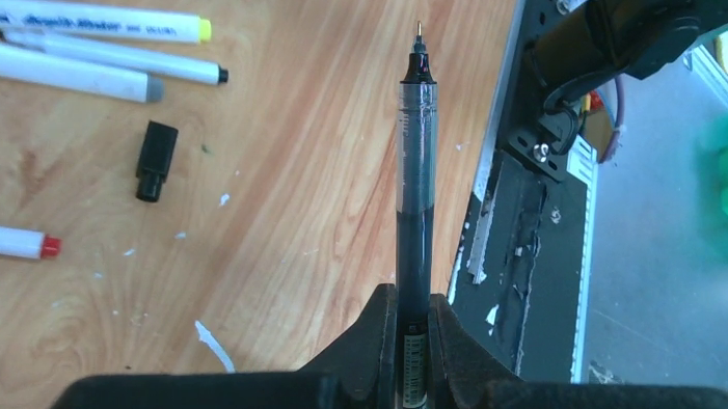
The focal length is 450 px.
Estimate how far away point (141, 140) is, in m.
0.198
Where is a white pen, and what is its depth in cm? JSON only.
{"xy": [64, 46], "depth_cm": 18.3}
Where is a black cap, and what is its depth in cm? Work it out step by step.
Pixel: (159, 140)
Edge pixels: (143, 200), (164, 124)
Size in pixels = √((164 - 143)² + (200 - 124)²) = 79 px
Real size ≈ 3.5 cm
Depth = focal length × real size / size in pixels = 450 × 3.5 / 79 = 19.9 cm
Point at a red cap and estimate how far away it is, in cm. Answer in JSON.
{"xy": [49, 243], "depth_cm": 16.5}
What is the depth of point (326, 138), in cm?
25.3
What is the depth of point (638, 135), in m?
0.474
